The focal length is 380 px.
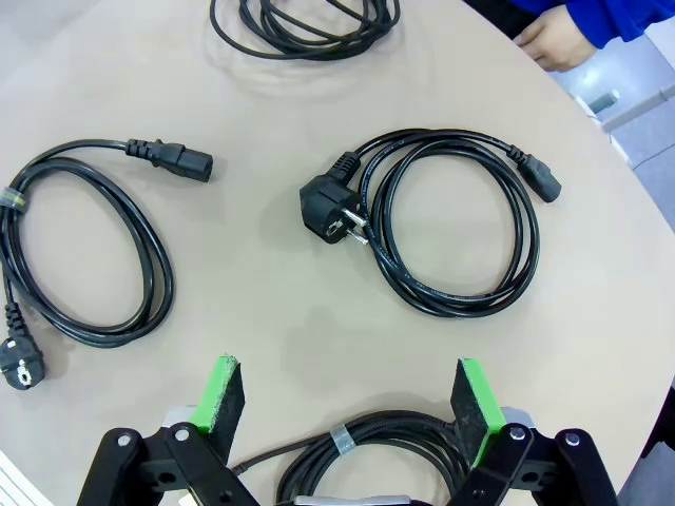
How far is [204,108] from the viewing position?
0.254 m

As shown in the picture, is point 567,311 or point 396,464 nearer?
point 396,464

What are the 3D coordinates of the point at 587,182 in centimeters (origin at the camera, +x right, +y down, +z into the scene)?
(24.0, -7.6, 31.0)

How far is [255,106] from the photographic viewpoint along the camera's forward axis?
26.1 centimetres

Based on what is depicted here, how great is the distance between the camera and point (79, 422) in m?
0.210

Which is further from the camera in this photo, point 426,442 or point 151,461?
point 426,442

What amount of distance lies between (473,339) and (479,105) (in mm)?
196

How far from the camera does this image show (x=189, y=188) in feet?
0.807

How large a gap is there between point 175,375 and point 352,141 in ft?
0.675

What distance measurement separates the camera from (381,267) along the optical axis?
257mm

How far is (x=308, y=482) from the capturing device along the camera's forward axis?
0.221 metres

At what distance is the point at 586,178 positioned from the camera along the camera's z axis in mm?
311

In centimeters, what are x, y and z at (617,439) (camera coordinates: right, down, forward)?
(28.6, 18.4, 28.7)

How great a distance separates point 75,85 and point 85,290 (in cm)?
17.1

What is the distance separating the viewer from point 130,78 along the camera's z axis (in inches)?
9.70

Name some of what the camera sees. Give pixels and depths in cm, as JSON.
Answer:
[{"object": "table", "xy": [264, 294], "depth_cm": 24.6}]

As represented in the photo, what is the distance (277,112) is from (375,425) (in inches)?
9.02

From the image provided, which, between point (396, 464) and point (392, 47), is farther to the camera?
point (392, 47)
